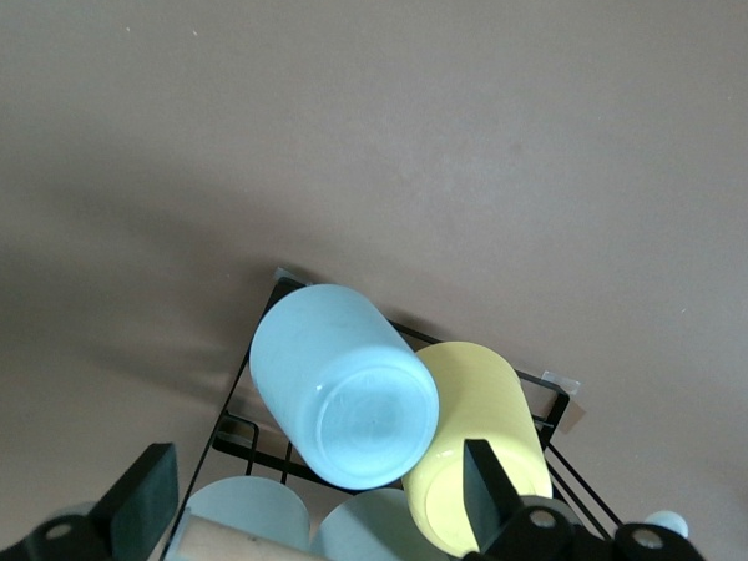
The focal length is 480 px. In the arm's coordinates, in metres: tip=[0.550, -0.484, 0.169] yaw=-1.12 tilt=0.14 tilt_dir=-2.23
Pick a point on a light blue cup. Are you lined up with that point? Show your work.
Light blue cup: at (342, 383)
Going straight down, the gripper lands at: (322, 417)
Error right in the picture ≈ 0.007 m
Error up in the picture ≈ 0.013 m
Picture right, in the arm's axes = (cos(yaw), sin(yaw)) = (cos(-1.12), sin(-1.12)) = (0.436, -0.900)
Picture up, in the arm's axes = (-sin(yaw), cos(yaw)) = (0.900, 0.436)
Move = error right × picture right + error up × picture up = 0.007 × (0.436, -0.900) + 0.013 × (0.900, 0.436) = (0.015, -0.001) m
Target = tip + move = (0.550, -0.484) + (0.015, -0.001) = (0.565, -0.485) m
Distance to move = √(0.015² + (-0.001)²) = 0.015 m
Lined up (within 0.02 m)? 0.015 < 0.02, so yes
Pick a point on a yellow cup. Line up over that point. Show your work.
Yellow cup: at (483, 402)
Going straight down, the gripper lands at: (322, 417)
Error right in the picture ≈ 0.075 m
Error up in the picture ≈ -0.015 m, after correcting for the viewing angle (in raw pixels, the point is above the landing spot)
Picture right, in the arm's axes = (cos(yaw), sin(yaw)) = (cos(-1.12), sin(-1.12)) = (0.436, -0.900)
Picture up, in the arm's axes = (-sin(yaw), cos(yaw)) = (0.900, 0.436)
Move = error right × picture right + error up × picture up = 0.075 × (0.436, -0.900) + (-0.015) × (0.900, 0.436) = (0.019, -0.074) m
Target = tip + move = (0.550, -0.484) + (0.019, -0.074) = (0.569, -0.558) m
Distance to move = √(0.019² + (-0.074)²) = 0.076 m
Lined up before moving (within 0.02 m)? 0.076 ≥ 0.02, so no
